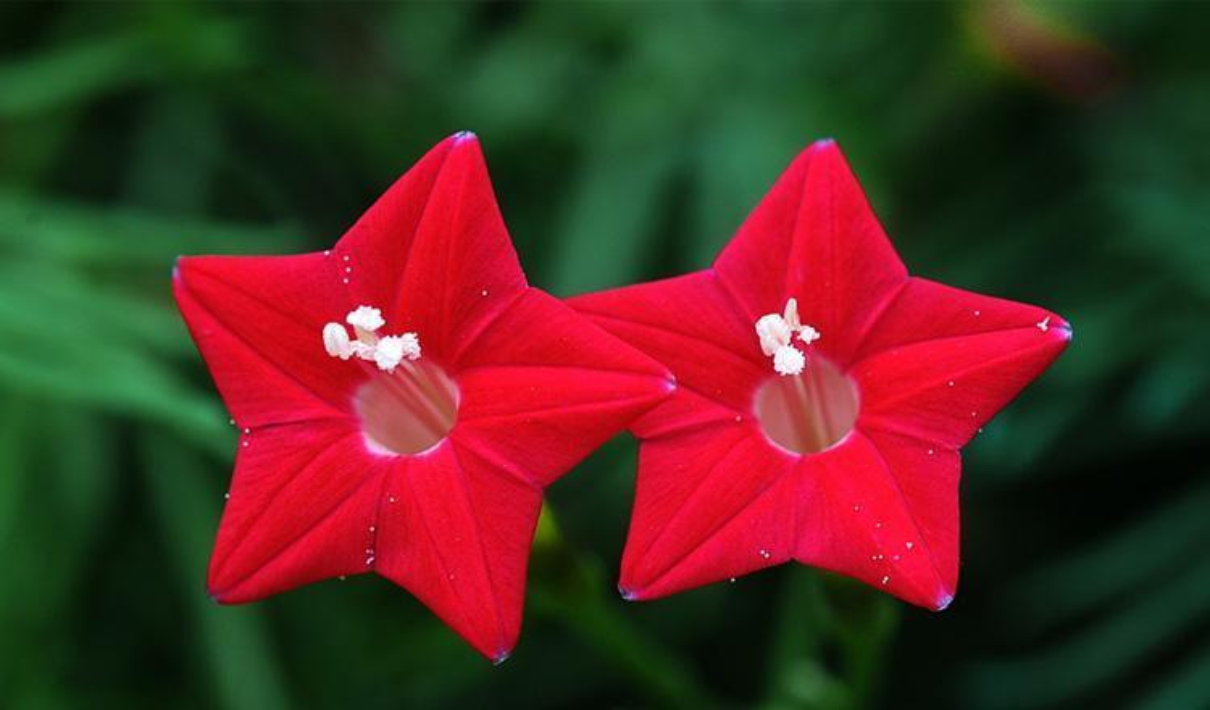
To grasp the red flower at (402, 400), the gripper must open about 0.020 metres.
